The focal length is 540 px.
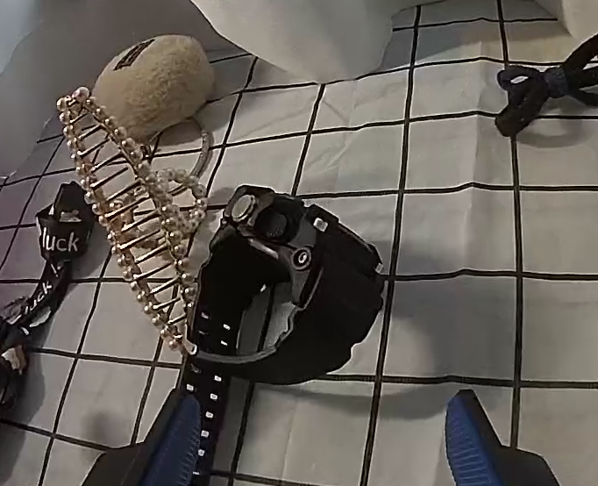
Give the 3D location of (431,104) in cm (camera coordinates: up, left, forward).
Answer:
(6.3, -5.9, 23.4)

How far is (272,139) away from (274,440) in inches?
5.68

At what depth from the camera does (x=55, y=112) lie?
14.71 inches

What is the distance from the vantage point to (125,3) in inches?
12.40

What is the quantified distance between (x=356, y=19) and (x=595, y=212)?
0.14 meters

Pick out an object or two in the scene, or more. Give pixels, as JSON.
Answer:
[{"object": "black watch", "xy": [293, 288]}]

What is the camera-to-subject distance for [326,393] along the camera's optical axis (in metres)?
0.18

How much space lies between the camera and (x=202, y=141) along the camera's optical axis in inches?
11.06

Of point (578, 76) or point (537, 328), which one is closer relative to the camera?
point (537, 328)

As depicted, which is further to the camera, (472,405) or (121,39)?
(121,39)

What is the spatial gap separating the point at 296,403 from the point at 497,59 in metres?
0.18

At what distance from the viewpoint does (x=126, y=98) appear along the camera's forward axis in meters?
0.27

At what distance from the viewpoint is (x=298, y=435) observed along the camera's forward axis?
0.573ft

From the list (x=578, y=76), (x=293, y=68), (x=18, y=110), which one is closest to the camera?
(x=578, y=76)

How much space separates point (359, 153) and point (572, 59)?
10.3 cm

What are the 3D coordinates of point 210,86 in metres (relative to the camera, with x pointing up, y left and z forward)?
(0.085, 0.048, 0.284)

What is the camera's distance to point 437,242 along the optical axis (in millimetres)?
196

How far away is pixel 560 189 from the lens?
190 millimetres
